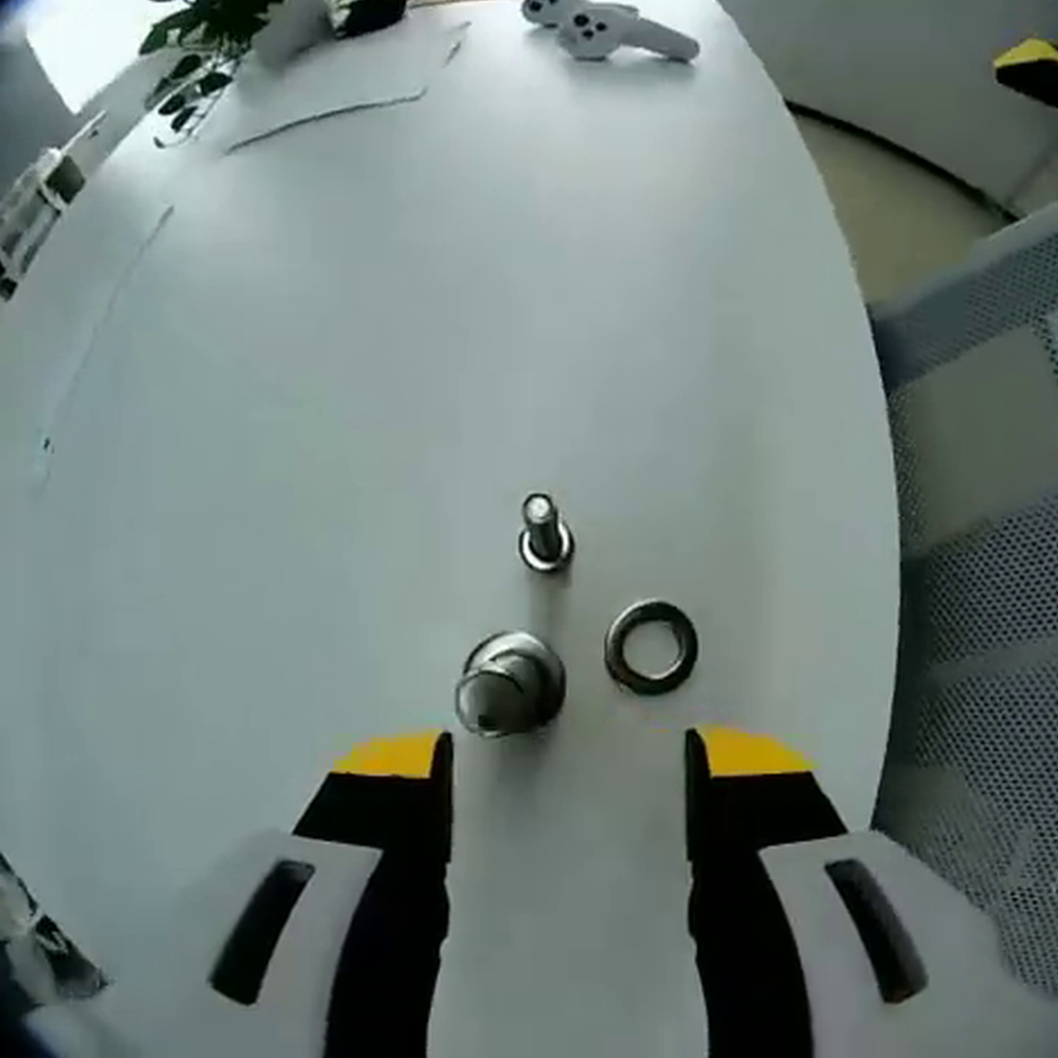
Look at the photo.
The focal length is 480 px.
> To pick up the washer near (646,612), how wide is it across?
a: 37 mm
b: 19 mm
a
